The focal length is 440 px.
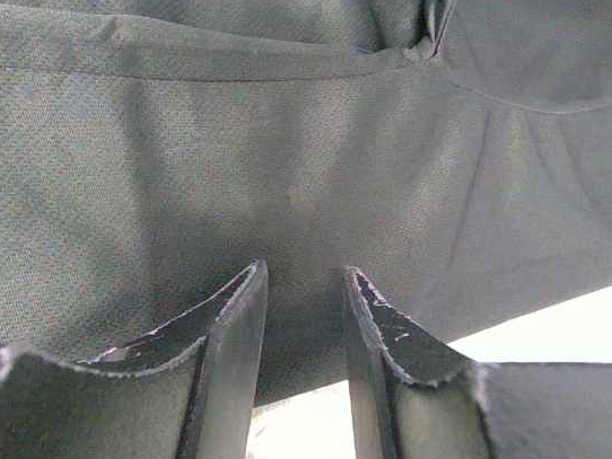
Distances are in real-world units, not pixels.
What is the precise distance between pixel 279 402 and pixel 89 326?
0.224 feet

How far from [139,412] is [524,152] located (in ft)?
0.731

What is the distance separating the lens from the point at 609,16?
263 mm

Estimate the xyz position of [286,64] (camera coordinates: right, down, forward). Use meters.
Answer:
(-0.007, -0.061, 0.161)

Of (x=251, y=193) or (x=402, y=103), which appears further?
(x=402, y=103)

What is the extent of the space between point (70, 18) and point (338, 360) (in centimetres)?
14.3

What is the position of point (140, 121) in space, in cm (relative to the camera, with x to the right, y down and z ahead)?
(-5.1, -3.4, 13.8)

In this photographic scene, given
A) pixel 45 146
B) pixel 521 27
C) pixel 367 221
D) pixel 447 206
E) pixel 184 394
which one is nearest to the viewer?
pixel 184 394

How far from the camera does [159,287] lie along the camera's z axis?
0.139m

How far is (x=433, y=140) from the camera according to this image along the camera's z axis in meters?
0.193

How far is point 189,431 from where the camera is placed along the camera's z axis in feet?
0.232

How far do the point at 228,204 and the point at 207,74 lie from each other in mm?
44

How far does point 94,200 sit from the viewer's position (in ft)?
0.431

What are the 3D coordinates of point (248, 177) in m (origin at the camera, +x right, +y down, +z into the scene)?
(-0.020, -0.018, 0.154)

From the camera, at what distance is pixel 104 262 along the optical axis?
5.20 inches

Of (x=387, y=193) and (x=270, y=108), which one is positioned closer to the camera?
(x=270, y=108)

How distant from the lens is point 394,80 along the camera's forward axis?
18.4cm

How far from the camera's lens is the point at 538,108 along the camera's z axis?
0.748 feet

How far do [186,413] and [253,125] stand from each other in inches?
4.23

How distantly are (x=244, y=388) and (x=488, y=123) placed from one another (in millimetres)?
168

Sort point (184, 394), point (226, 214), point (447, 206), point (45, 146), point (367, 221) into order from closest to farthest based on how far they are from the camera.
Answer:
1. point (184, 394)
2. point (45, 146)
3. point (226, 214)
4. point (367, 221)
5. point (447, 206)

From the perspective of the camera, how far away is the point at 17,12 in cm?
12.4

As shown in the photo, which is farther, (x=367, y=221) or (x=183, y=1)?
(x=367, y=221)
